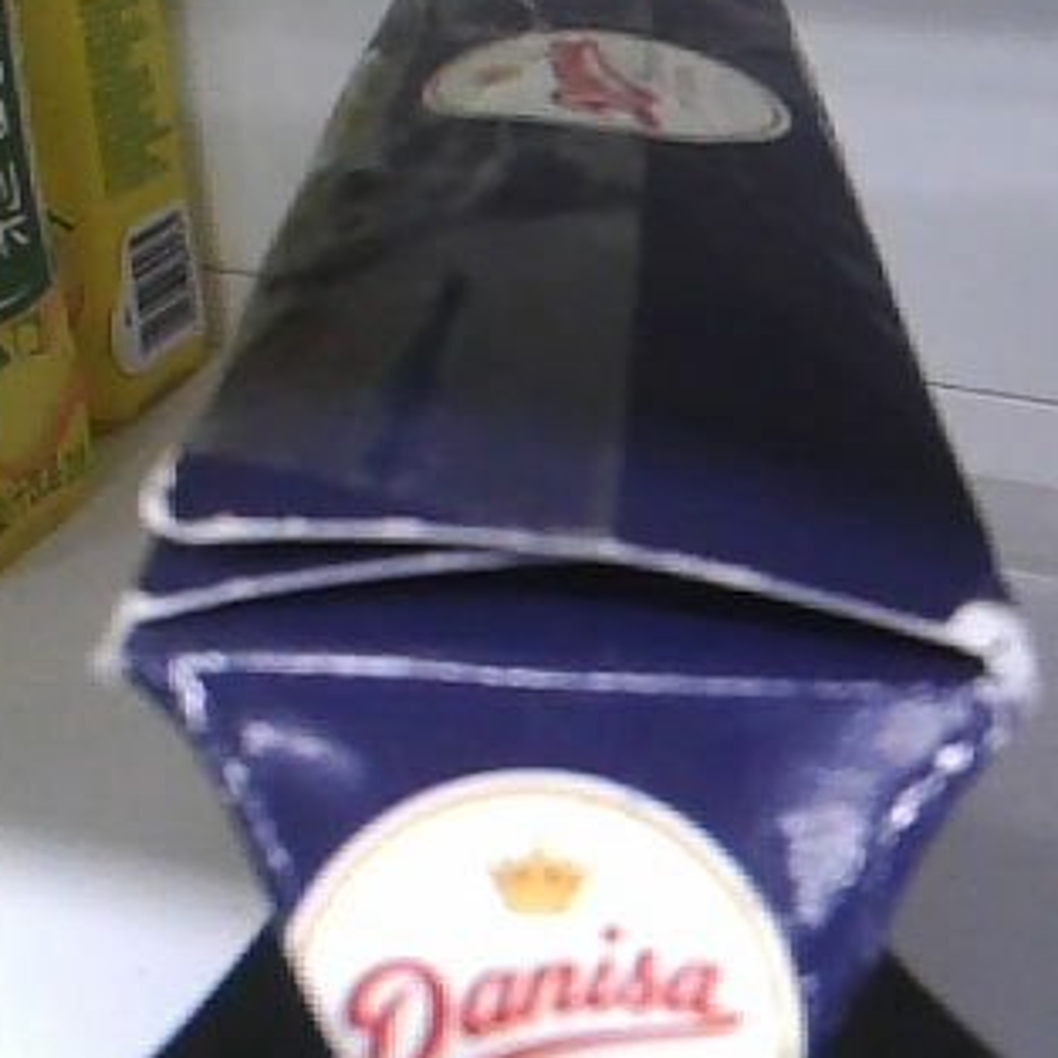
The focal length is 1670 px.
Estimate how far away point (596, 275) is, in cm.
9.6
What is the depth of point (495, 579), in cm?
7.5
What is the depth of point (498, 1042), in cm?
7.4
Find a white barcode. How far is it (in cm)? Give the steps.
Location: (157, 316)
Edges: (155, 361), (166, 206)
Size in the image = √((166 − 155)² + (361 − 206)²) = 155 px
Real size ≈ 3.3 cm
Distance = focal length × real size / size in the image = 1670 × 3.3 / 155 = 35.6 cm
